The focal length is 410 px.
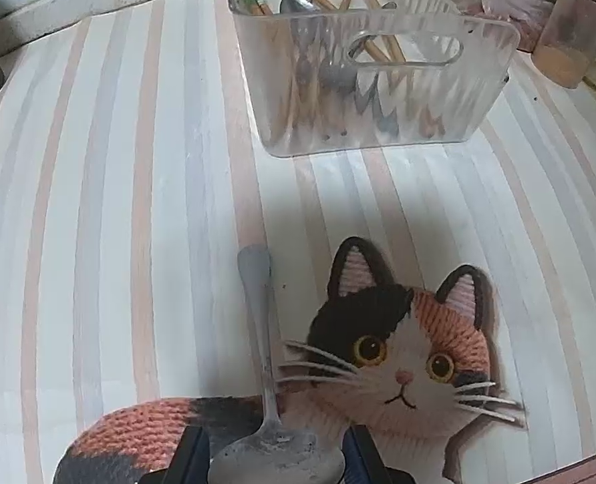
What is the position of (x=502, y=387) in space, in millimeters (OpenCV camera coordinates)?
(110, 72, 188)

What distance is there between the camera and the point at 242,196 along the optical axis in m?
0.241

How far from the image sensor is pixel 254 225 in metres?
0.232

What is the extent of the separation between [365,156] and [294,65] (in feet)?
0.292

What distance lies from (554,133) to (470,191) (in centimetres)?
11.7

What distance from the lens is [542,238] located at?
0.755 ft

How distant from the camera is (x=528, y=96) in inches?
11.48

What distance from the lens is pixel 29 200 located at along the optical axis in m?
0.244

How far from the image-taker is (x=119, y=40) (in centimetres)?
32.4

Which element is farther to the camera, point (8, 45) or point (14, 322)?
point (8, 45)

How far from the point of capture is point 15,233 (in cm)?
23.3

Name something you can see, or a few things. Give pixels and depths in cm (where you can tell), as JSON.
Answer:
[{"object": "spoon", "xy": [276, 467]}, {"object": "bin", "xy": [365, 77], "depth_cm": 19.7}]

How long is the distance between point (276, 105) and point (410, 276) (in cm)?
11.5

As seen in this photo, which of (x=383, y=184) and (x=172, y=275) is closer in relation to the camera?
(x=172, y=275)

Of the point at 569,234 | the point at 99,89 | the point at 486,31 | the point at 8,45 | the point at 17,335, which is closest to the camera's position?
the point at 486,31

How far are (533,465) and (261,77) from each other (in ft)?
0.796

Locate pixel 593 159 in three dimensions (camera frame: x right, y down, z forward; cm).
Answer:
(23.8, -8.1, 26.6)

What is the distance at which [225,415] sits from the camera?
182 mm
